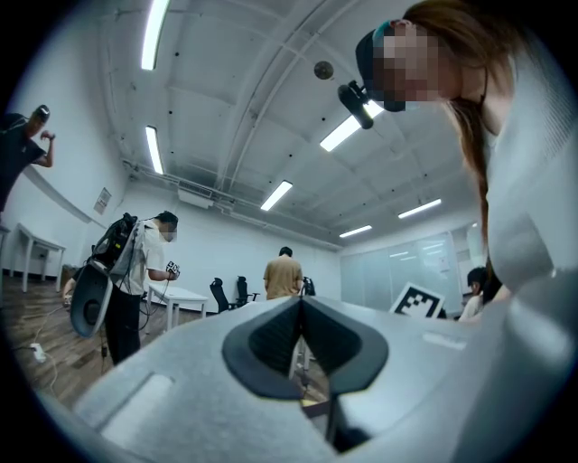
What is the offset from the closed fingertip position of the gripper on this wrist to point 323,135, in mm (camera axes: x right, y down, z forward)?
(547, -1706, 1943)

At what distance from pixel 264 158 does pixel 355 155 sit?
1.853 m

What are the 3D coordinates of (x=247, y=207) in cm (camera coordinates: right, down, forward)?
(-118.6, -61.6, 355.6)

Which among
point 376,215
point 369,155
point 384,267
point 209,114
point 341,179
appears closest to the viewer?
point 209,114

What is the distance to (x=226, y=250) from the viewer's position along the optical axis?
323.0 centimetres

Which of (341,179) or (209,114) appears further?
(341,179)

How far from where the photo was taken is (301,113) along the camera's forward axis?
1720mm

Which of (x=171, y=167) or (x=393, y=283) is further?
(x=393, y=283)

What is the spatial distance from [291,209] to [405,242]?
12.397ft

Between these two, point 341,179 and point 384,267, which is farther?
point 384,267

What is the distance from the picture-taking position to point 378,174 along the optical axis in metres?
2.745

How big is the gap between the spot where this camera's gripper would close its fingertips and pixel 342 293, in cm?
547.4

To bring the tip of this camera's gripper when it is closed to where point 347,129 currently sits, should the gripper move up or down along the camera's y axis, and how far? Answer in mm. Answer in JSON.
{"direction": "up", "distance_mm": 1219}

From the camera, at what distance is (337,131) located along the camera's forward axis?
1.352 meters

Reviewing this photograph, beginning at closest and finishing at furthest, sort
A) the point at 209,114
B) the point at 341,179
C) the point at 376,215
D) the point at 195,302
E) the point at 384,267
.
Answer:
1. the point at 195,302
2. the point at 209,114
3. the point at 341,179
4. the point at 384,267
5. the point at 376,215

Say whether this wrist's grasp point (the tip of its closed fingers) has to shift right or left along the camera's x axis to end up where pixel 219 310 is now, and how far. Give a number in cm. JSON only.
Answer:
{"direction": "left", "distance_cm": 121.5}

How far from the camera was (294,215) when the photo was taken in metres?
4.392

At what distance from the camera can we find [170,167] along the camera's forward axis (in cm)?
239.4

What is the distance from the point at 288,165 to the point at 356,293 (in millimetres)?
4566

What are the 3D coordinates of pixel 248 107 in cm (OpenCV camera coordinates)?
(-59.1, -169.7, 144.9)

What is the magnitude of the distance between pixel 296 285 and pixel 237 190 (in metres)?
3.083

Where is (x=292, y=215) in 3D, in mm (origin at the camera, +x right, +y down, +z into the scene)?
(13, -467, 4320)

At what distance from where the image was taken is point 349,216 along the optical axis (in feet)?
14.278

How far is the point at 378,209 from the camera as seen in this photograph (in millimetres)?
3954

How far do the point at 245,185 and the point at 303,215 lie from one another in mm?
2152

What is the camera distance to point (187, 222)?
2860mm

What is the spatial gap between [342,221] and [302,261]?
6.467 feet
